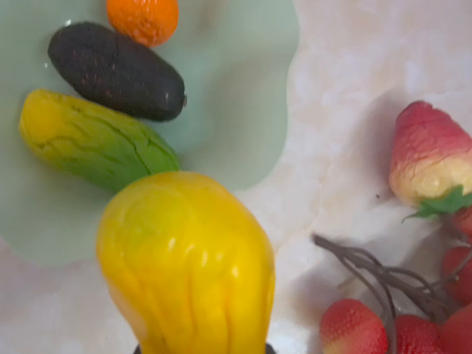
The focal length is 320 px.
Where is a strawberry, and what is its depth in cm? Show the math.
Pixel: (434, 155)
Opposite edges: (420, 101), (442, 194)
Size in the image = sqrt((442 - 420)^2 + (194 - 101)^2) = 96 px
True size ≈ 6.0 cm
Distance = focal length * true size / size in the image = 320 * 6.0 / 96 = 20.0 cm
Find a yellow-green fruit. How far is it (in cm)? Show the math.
Pixel: (93, 141)
Opposite edges: (83, 179), (112, 110)
Size in the image = sqrt((112 - 83)^2 + (179 - 110)^2) = 75 px
True size ≈ 4.4 cm
Distance = focal length * true size / size in the image = 320 * 4.4 / 75 = 18.8 cm
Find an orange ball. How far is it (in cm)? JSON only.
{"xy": [142, 3], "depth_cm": 20.8}
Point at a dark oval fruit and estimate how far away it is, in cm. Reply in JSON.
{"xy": [115, 72], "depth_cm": 20.1}
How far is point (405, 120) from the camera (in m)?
0.21
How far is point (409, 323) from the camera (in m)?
0.19
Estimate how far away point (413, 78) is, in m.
0.24
